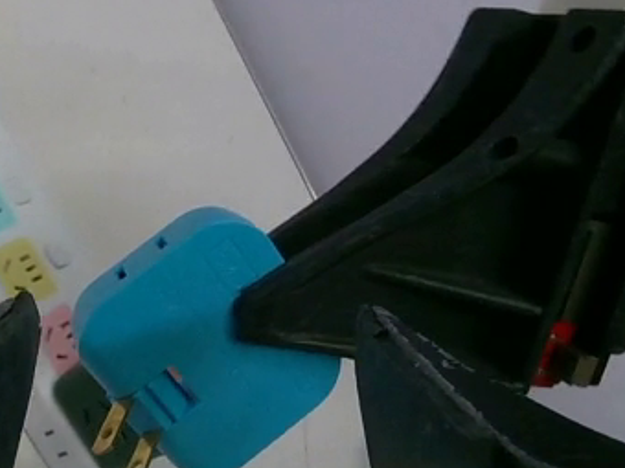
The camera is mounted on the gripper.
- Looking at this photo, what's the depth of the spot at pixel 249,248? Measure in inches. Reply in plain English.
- From where the picture was taken, the spot at pixel 249,248 is about 7.1 inches away.
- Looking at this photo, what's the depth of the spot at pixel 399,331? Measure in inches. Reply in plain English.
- From where the picture was taken, the spot at pixel 399,331 is about 5.0 inches away.
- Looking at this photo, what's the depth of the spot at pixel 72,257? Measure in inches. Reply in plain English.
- From where the picture was taken, the spot at pixel 72,257 is about 15.8 inches away.
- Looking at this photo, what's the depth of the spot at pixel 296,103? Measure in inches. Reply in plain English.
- From where the picture was taken, the spot at pixel 296,103 is about 35.0 inches away.
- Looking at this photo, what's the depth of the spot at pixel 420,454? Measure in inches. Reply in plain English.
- From where the picture was taken, the spot at pixel 420,454 is about 4.0 inches away.
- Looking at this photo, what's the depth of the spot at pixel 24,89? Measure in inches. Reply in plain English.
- From where the picture was taken, the spot at pixel 24,89 is about 18.6 inches away.
